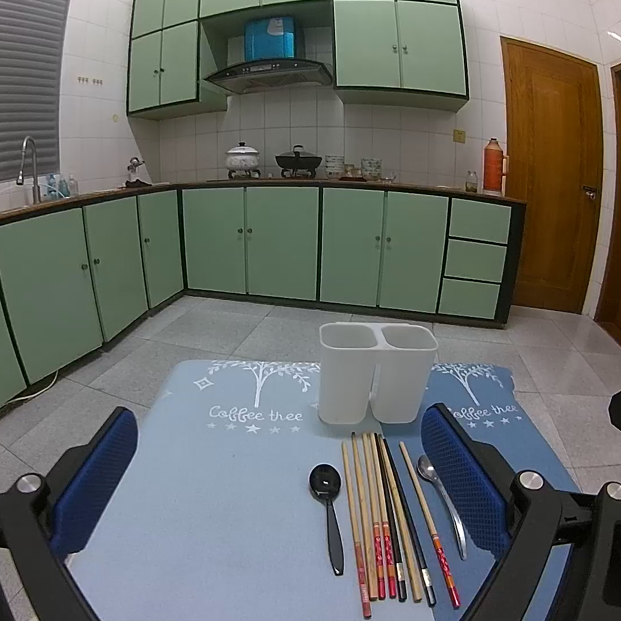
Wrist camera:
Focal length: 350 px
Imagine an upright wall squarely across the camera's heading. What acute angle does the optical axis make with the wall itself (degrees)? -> approx. 68 degrees
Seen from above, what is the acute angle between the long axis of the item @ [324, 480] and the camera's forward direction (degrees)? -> approx. 2 degrees
